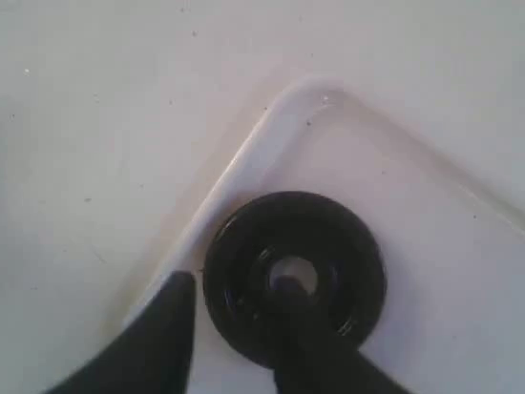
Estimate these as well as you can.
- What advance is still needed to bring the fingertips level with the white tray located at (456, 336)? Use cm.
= 10
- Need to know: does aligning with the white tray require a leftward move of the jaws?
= Nope.
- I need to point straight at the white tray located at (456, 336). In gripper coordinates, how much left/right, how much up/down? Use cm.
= 11 to the right, 7 down
